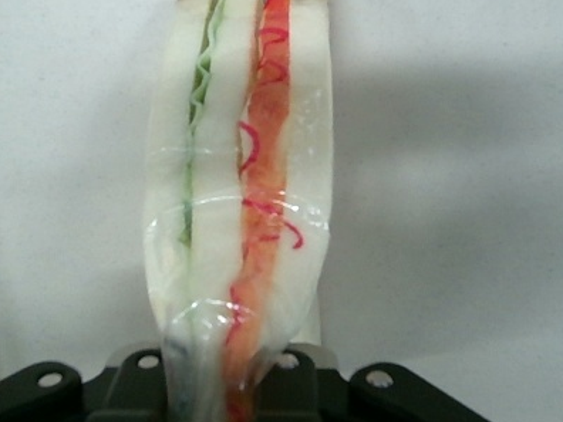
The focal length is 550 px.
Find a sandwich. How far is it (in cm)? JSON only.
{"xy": [240, 206], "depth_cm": 13.7}
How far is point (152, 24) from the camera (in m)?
0.192
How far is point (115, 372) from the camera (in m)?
0.121
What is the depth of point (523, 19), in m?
0.189
